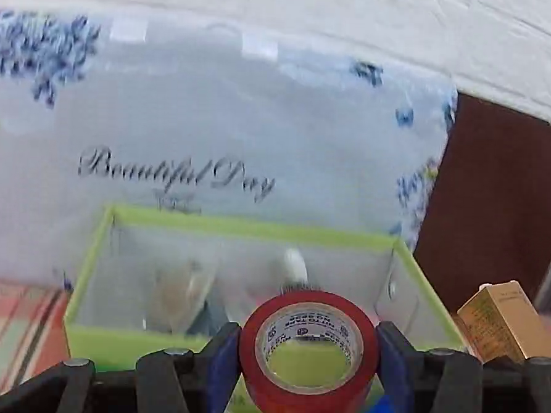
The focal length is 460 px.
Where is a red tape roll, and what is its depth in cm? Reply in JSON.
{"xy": [340, 405], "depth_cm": 12.6}
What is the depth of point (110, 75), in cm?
33.0
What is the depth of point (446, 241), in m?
0.47
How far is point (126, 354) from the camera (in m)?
0.26
